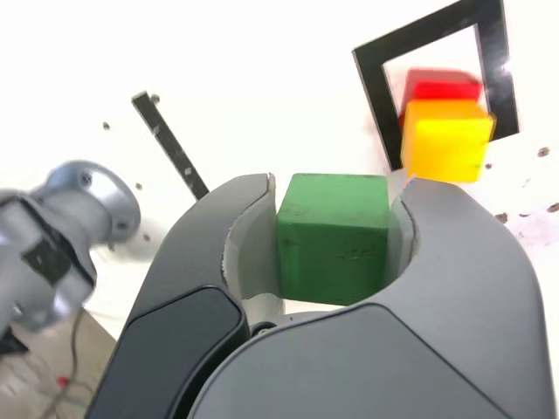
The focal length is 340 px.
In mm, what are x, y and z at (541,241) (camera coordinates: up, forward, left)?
(-28, 305, -239)

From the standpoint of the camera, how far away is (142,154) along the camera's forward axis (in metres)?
0.335

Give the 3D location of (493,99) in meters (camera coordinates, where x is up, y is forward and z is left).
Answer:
(0.082, 0.250, -0.160)

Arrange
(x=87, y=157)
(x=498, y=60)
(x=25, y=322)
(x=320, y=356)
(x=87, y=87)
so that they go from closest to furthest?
(x=320, y=356) < (x=498, y=60) < (x=25, y=322) < (x=87, y=87) < (x=87, y=157)

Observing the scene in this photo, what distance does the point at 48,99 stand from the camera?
321 millimetres

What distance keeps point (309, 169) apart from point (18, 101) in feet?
0.950

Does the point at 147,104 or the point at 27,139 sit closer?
the point at 147,104

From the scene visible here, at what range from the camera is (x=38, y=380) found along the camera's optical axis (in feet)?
8.441

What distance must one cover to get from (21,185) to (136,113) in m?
0.192

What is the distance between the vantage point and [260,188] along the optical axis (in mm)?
102

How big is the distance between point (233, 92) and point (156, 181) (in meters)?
0.129

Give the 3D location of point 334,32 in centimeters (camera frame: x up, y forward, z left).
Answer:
(12.9, 24.6, -4.2)

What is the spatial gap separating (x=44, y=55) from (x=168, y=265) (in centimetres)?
31.9

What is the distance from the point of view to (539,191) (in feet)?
0.921

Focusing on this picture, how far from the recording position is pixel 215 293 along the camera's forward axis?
0.072m

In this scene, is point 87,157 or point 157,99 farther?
point 87,157

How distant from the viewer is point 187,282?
0.247 ft

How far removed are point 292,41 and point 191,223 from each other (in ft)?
0.690

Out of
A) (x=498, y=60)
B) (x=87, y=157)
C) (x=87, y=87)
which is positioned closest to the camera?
(x=498, y=60)

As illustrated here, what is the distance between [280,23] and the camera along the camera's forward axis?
0.249 meters

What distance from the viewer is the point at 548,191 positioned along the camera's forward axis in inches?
11.00

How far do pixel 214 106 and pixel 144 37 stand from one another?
0.248ft
